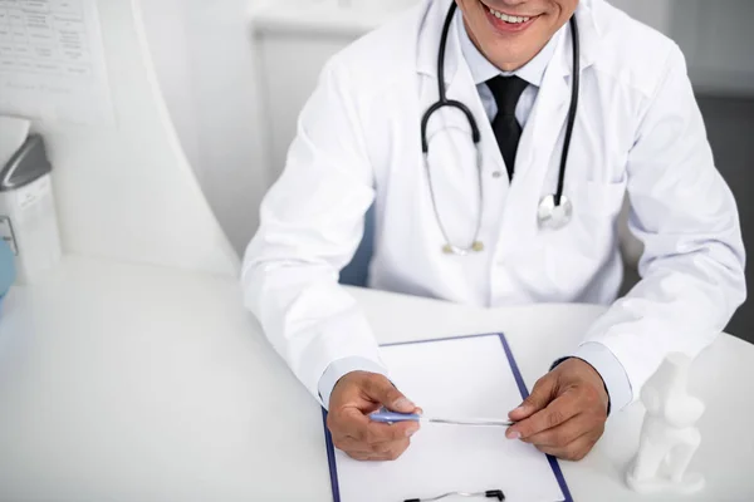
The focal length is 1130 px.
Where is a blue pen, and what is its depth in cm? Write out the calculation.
Pixel: (436, 419)
Edge pixels: (370, 416), (514, 423)
Apparent span = sqrt((514 - 370)^2 + (423 - 416)^2) = 144 px
Real span ≈ 13.7 cm
Depth = focal length * real span / apparent span = 1130 * 13.7 / 144 = 107.5 cm
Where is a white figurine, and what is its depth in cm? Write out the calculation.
Pixel: (667, 433)
Edge pixels: (661, 492), (675, 353)
Apparent span = sqrt((675 - 661)^2 + (492 - 353)^2) = 140 px
Real span ≈ 12.5 cm
Depth = focal length * real span / apparent span = 1130 * 12.5 / 140 = 100.9 cm
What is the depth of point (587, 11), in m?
1.295
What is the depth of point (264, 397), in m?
1.166
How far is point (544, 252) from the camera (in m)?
1.345
